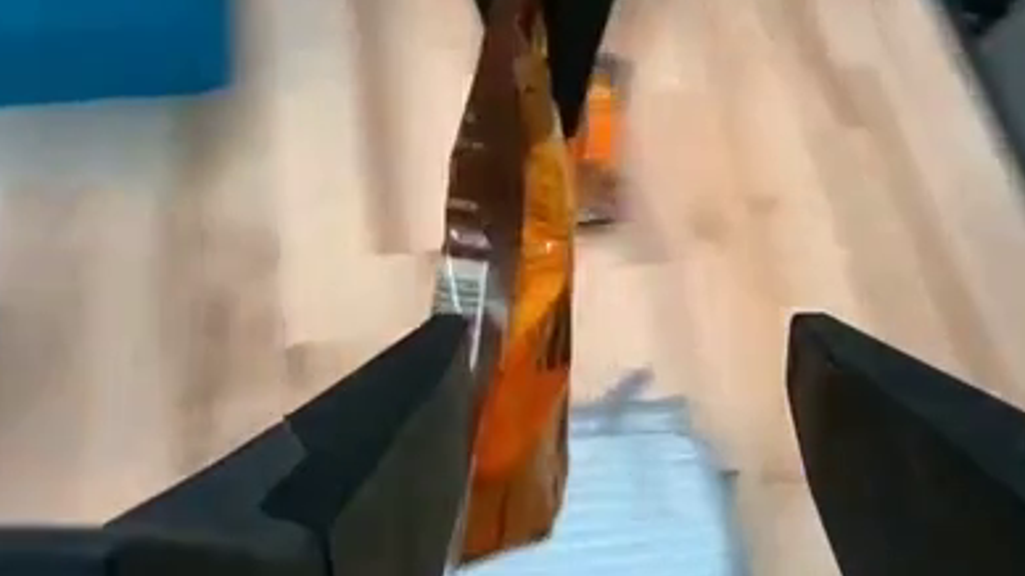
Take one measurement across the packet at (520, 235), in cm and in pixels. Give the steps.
True size ≈ 2.2 cm
Edge pixels: (444, 233), (571, 237)
Size in the image = √((571 − 444)² + (237 − 233)²) = 127 px
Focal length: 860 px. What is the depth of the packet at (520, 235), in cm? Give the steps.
Depth = focal length × true size / size in the image = 860 × 2.2 / 127 = 14.9 cm
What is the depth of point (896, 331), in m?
0.474
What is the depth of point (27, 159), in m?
0.429
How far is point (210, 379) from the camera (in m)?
0.393
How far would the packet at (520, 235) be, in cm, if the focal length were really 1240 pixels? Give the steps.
Depth = focal length × true size / size in the image = 1240 × 2.2 / 127 = 21.5 cm
